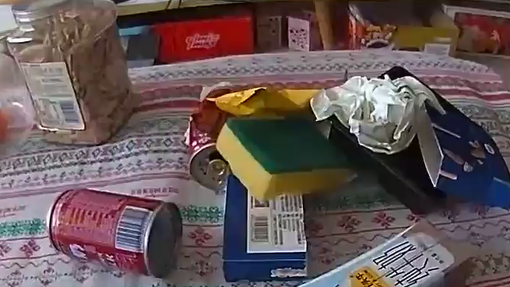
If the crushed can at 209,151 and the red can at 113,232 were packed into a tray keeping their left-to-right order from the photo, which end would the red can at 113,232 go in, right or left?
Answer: Left
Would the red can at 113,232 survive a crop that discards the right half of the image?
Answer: Yes
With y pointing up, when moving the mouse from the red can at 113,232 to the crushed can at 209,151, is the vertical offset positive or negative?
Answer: Positive
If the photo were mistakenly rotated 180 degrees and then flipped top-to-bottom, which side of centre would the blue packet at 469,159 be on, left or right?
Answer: Left
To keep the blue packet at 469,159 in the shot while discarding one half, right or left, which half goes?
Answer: Left
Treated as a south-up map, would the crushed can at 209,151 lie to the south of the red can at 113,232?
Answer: Yes
